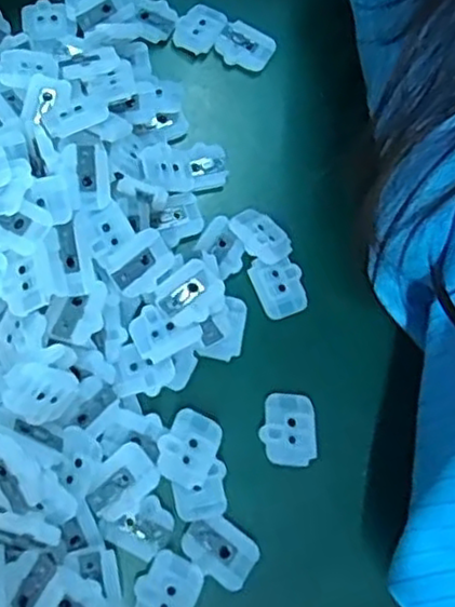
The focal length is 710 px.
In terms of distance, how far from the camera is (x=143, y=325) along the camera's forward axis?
23.8cm

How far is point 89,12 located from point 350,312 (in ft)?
0.479

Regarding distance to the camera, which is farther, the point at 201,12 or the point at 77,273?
the point at 201,12

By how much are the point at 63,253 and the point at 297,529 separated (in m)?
0.116

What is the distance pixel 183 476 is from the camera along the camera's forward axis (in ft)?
0.771

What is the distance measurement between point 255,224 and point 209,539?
0.335 ft

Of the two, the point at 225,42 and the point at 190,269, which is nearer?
the point at 190,269

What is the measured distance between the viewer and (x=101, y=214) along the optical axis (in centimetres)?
22.8

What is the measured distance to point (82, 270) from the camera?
22.3 cm

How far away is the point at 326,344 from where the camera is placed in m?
0.260

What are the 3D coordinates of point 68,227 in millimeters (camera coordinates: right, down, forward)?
(-50, -24, 219)

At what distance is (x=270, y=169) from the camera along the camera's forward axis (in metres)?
0.273

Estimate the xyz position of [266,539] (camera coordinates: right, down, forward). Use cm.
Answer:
(1.0, 7.2, 25.1)

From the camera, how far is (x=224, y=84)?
0.896 feet

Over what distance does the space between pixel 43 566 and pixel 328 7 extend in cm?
22.8

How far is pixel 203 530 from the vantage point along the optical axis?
0.240m

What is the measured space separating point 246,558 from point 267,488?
0.072ft

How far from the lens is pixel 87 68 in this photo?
24.3 centimetres

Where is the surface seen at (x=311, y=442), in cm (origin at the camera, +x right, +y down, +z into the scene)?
(2.5, 4.2, 25.0)

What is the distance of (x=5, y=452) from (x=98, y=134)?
103 mm
